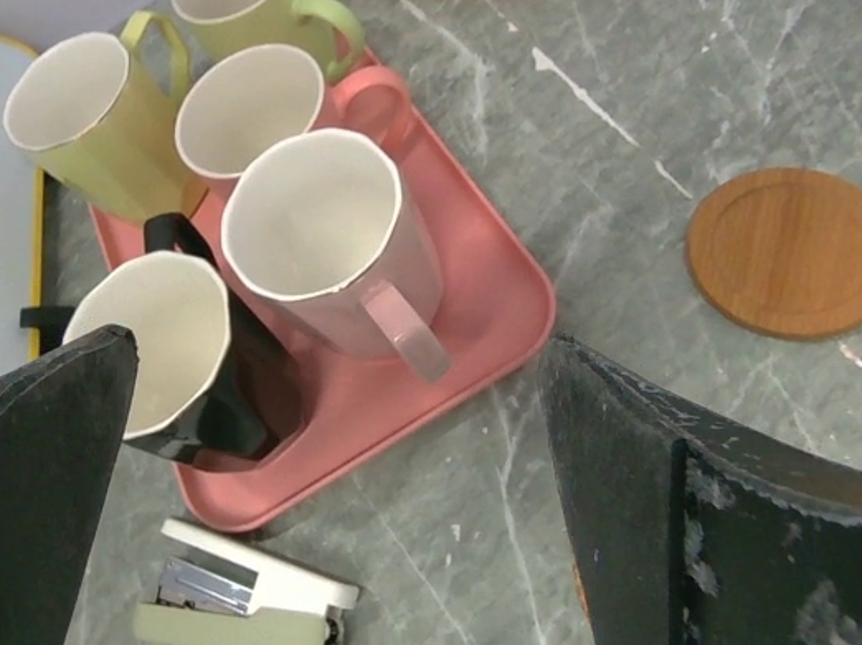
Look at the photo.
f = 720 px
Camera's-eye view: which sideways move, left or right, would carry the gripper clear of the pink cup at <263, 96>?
Right.
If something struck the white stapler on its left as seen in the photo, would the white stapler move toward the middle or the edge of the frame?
The middle.
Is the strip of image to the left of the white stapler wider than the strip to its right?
No.
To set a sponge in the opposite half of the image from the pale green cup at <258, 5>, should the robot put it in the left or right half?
Right.
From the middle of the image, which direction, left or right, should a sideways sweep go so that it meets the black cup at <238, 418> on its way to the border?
Left.
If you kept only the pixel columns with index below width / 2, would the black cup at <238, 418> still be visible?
Yes.
